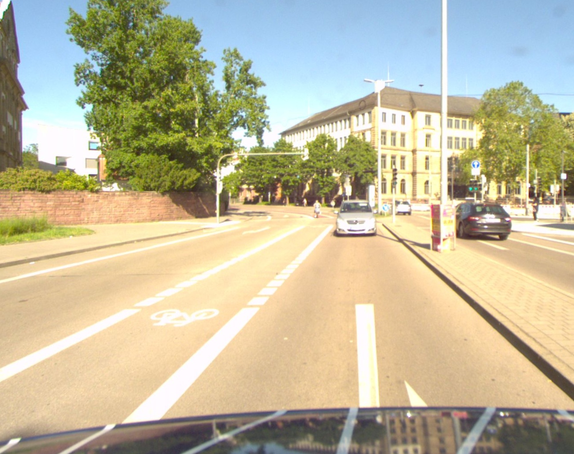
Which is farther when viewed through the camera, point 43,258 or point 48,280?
point 43,258

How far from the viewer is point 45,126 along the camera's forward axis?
81.8 m

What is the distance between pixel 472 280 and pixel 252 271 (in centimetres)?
531

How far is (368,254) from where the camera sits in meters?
12.3

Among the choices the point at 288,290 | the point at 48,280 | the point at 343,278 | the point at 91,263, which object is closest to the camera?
the point at 288,290

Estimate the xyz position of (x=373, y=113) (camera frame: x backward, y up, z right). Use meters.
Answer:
(-73.76, 21.46, 16.83)

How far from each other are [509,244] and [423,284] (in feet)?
27.9

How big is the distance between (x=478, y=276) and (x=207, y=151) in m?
29.6

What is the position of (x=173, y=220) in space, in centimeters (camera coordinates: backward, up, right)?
(-3446, 63, -858)

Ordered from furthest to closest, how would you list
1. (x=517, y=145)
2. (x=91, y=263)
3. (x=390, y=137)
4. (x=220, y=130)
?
(x=390, y=137) > (x=517, y=145) > (x=220, y=130) > (x=91, y=263)

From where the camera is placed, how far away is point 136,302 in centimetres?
770

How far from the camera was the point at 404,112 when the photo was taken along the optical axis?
75.8 m

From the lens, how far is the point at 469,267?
838 centimetres

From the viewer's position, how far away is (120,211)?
1188 inches

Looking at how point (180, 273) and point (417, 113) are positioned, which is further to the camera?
point (417, 113)

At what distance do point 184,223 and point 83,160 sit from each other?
62.4 metres

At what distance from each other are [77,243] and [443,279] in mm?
15419

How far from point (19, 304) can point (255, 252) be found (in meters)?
6.94

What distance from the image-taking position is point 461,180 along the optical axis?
67.5 meters

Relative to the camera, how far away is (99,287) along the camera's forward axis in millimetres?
9427

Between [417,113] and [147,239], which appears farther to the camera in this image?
[417,113]

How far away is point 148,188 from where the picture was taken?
32.9m

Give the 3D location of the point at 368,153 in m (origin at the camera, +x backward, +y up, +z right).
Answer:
(-65.60, 12.22, 13.99)
